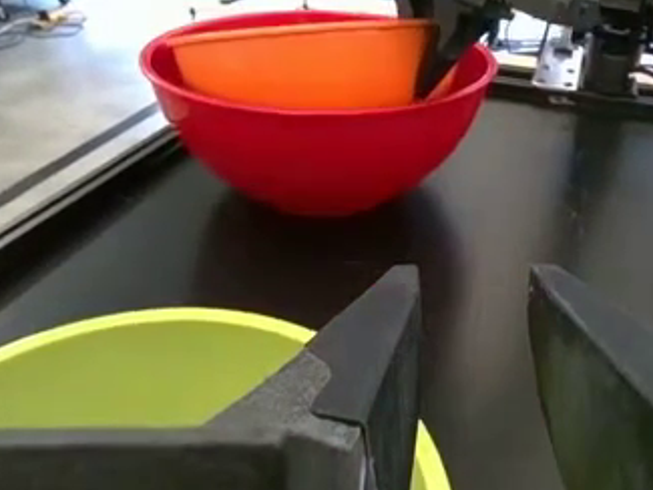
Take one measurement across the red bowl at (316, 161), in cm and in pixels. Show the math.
Actual size: about 20.1 cm
Edge pixels: (165, 114), (475, 114)
Size in pixels = 475 - 165 = 310 px
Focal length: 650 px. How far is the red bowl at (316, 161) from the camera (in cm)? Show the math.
Distance from the camera = focal length * actual size / size in pixels = 650 * 20.1 / 310 = 42.1 cm
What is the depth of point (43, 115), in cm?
242.3
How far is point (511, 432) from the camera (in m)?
0.311
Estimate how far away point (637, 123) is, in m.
0.724
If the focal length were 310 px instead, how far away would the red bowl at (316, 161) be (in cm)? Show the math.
Distance from the camera = focal length * actual size / size in pixels = 310 * 20.1 / 310 = 20.1 cm
